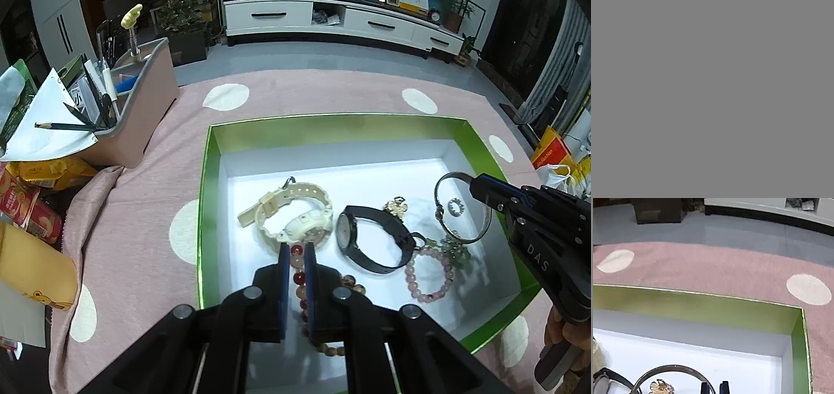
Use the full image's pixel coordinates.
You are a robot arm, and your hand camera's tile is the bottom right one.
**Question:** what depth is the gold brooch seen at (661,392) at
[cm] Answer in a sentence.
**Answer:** The gold brooch seen at (661,392) is at a depth of 17.7 centimeters.

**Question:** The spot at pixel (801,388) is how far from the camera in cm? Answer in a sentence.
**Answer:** The camera is separated from the spot at pixel (801,388) by 13.4 centimeters.

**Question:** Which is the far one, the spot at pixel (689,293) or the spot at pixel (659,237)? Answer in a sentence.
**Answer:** Comparing the spot at pixel (659,237) and the spot at pixel (689,293), the more distant object is the spot at pixel (659,237).

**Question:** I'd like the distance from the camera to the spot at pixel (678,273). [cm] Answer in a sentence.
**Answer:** From the lens, the spot at pixel (678,273) is about 33.5 centimeters away.

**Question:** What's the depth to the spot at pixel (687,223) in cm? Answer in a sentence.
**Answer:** The z-distance from the camera to the spot at pixel (687,223) is 159.8 centimeters.

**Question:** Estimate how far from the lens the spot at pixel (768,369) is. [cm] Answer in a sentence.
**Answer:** The spot at pixel (768,369) has a depth from the camera of 20.8 centimeters.

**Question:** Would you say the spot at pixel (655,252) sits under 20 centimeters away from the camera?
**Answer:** No

